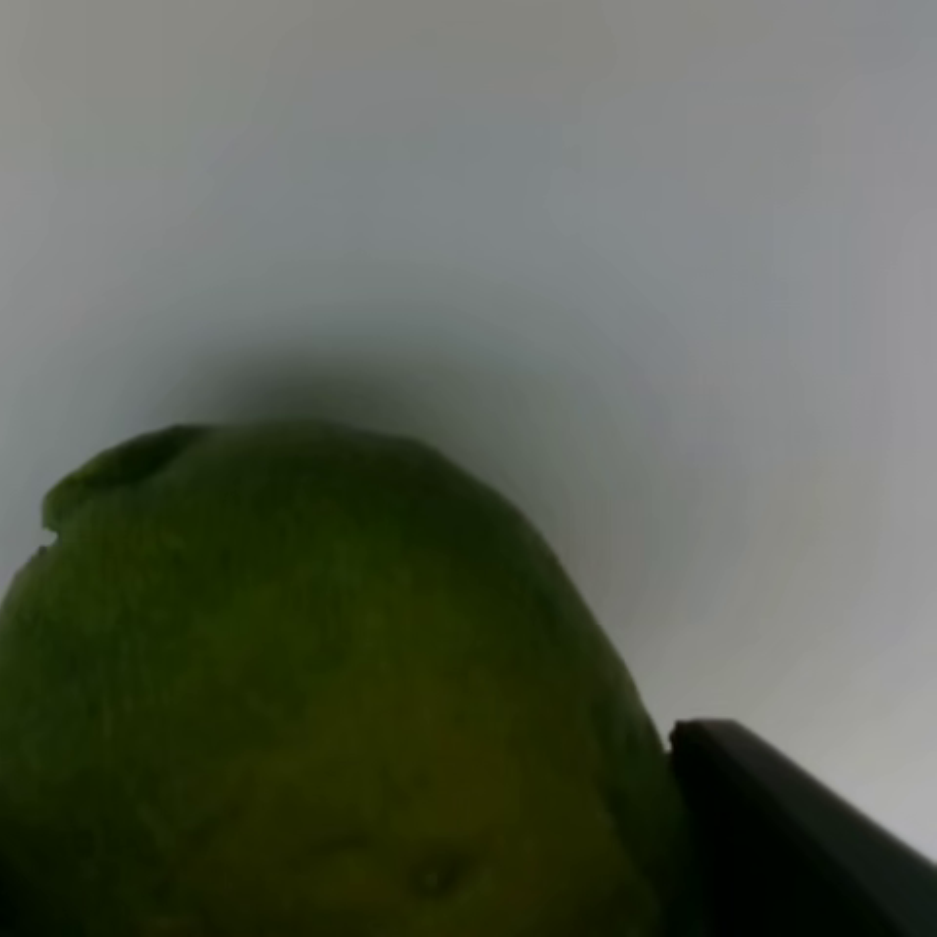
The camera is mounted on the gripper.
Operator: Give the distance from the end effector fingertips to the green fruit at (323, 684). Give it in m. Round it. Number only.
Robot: 0.04
